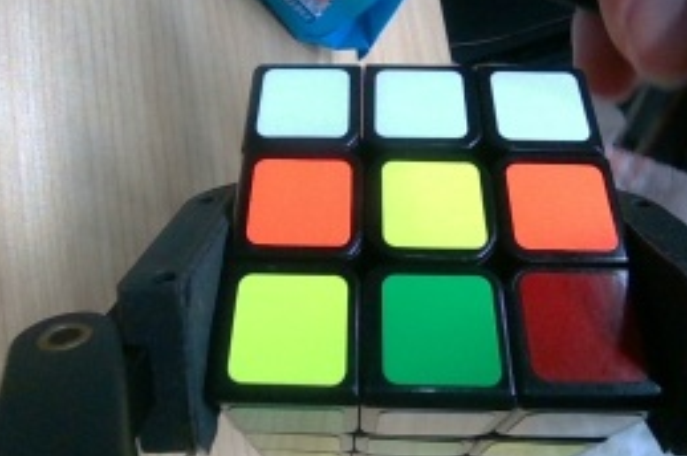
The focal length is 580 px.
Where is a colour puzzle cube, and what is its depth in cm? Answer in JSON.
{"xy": [433, 237], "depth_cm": 8.5}
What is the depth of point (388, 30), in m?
0.416
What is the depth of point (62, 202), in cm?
15.2
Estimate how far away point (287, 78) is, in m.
0.102
